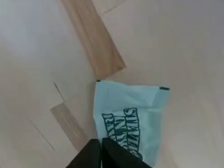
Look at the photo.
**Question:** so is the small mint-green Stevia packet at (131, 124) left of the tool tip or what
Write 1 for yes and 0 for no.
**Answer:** 0

